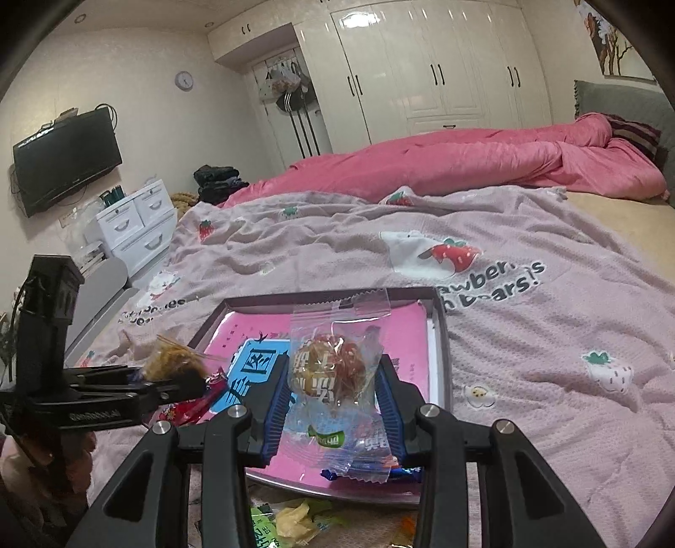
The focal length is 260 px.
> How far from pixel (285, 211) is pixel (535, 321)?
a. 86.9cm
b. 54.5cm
b
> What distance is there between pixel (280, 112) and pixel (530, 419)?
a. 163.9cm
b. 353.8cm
b
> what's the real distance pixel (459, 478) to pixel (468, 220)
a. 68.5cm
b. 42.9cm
b
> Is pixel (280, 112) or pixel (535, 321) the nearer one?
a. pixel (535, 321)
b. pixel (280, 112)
a
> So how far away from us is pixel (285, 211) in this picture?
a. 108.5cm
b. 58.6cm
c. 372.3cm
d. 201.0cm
b
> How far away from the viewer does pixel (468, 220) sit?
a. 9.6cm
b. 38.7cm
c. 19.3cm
b
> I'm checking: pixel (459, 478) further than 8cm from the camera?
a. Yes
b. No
b
